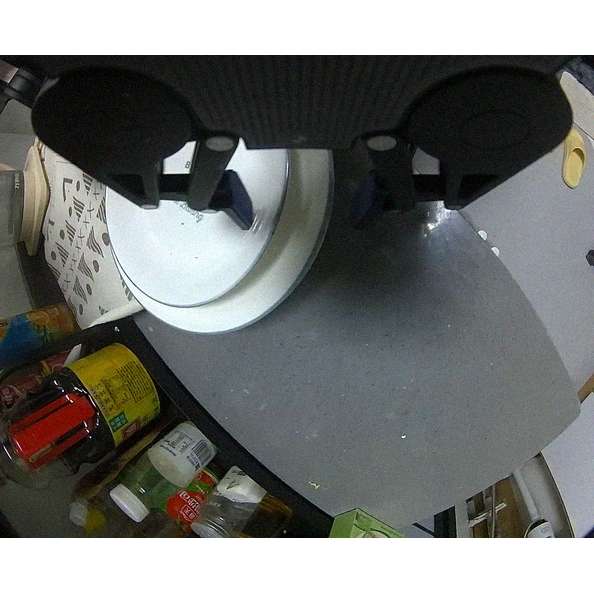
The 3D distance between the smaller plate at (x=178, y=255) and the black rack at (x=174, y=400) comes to 6 in.
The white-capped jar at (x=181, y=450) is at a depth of 9 in.
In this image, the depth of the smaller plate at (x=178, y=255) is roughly 8 in.
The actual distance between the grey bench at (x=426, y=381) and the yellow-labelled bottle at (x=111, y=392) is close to 11 in.
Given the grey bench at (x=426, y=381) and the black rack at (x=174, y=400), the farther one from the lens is the black rack.
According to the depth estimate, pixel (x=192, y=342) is 10 in from the camera.
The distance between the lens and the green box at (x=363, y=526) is 9 in.
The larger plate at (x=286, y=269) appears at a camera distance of 6 in.
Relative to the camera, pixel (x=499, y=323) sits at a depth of 7 in.
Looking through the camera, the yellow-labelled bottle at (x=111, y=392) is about 8 in away.
